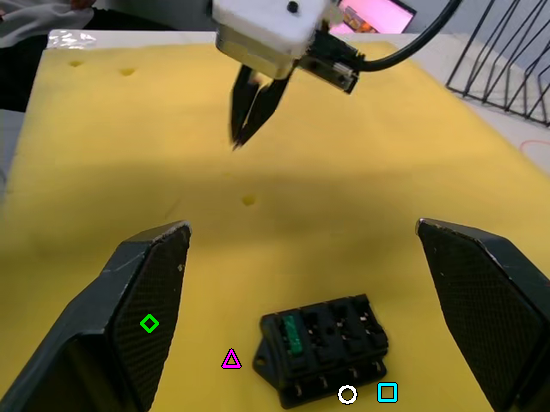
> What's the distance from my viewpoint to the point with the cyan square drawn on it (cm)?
19.5 centimeters
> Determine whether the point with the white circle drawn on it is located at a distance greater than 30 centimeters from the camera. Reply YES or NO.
NO
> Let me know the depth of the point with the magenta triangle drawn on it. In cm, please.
19.5 centimeters
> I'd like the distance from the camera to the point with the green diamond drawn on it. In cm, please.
6.9 centimeters
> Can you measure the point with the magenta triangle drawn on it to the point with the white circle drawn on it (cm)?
6.9 centimeters
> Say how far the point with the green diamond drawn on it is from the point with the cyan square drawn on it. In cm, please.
17.5 centimeters
